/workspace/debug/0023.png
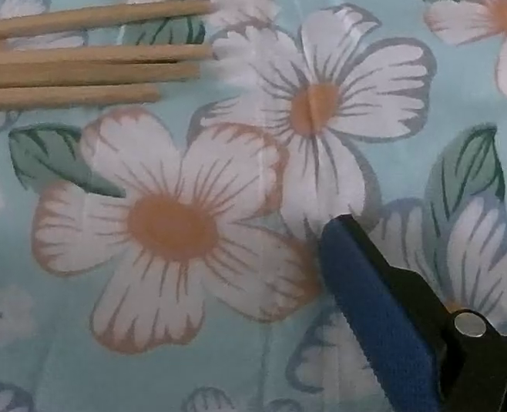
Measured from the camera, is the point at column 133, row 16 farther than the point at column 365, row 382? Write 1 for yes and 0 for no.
1
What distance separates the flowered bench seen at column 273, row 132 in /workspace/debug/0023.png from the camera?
4.9 inches
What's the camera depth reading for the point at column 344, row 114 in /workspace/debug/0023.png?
5.0 inches
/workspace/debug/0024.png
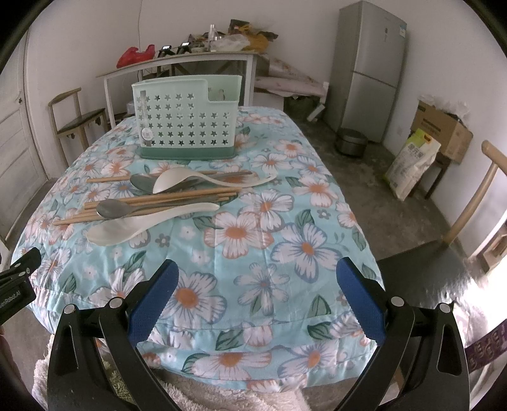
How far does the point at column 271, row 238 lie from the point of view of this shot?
8.0 inches
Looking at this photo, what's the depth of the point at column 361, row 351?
4.7 inches
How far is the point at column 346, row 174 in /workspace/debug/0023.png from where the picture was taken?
4.7 inches
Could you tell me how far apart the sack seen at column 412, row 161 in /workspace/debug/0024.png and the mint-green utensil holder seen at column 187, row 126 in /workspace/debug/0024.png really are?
53.9 inches
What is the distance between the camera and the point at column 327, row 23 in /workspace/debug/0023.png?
5.5 inches
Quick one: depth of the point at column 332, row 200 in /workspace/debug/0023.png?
4.6 inches
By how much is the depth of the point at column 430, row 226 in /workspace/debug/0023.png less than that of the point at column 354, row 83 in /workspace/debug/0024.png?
52.1 inches
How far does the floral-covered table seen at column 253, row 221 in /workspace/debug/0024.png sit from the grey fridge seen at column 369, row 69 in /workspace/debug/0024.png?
80.8 inches
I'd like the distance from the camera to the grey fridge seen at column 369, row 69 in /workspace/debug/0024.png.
51.6 inches
